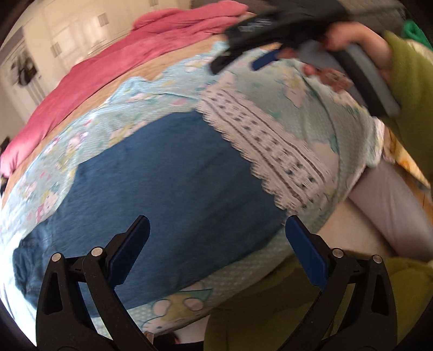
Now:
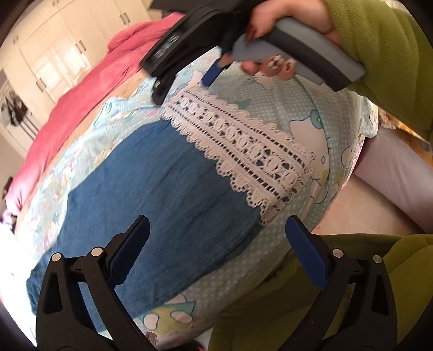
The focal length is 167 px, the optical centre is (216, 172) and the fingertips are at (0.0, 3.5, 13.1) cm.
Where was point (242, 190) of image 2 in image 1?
[273, 193]
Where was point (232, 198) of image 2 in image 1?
[263, 198]
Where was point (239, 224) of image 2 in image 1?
[266, 221]
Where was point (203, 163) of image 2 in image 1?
[240, 163]
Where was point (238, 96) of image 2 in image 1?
[271, 107]
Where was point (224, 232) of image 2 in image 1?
[253, 226]
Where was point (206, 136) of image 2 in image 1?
[243, 139]
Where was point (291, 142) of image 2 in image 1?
[318, 161]
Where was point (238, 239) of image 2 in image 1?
[266, 235]
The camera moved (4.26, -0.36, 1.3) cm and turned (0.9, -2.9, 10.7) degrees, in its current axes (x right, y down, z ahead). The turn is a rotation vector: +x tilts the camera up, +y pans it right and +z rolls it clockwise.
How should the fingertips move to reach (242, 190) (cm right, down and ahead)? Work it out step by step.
Match in image 1: (273, 193)
Lens distortion: too large to triangulate
Depth ≈ 13.3 cm
Right of the camera = (x - centre x) · depth / focal length = (242 - 216) · 13.3 / 167 = 2.1 cm
Down from the camera = (y - centre y) · depth / focal length = (190 - 172) · 13.3 / 167 = 1.4 cm
Offset = (right, down, depth) - fingertips = (2.1, 1.4, 13.3) - (0.0, 3.5, 13.1) = (2.1, -2.1, 0.2) cm
Between the fingers? no
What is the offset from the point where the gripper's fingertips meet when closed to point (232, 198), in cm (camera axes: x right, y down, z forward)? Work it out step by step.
Match in image 1: (263, 198)
Lens distortion: small
With the camera's turn undone = (263, 198) rotated by (-0.9, 2.9, -10.7) degrees = (277, 191)
Shift in x = 277 - 232 = 45 px
Pixels from centre = 277 - 216 = 61 px
Depth = (focal length · move right - pixels from centre · move ahead) / shift = (167 · 4.26 - 61 · 1.3) / 45 = (711.42 - 79.3) / 45 = 632.12 / 45 = 14.0 cm
Right of the camera = (x - centre x) · depth / focal length = (232 - 216) · 14.0 / 167 = 1.3 cm
Down from the camera = (y - centre y) · depth / focal length = (198 - 172) · 14.0 / 167 = 2.2 cm
Offset = (right, down, depth) - fingertips = (1.3, 2.2, 14.0) - (0.0, 3.5, 13.1) = (1.3, -1.3, 0.9) cm
Between the fingers? maybe
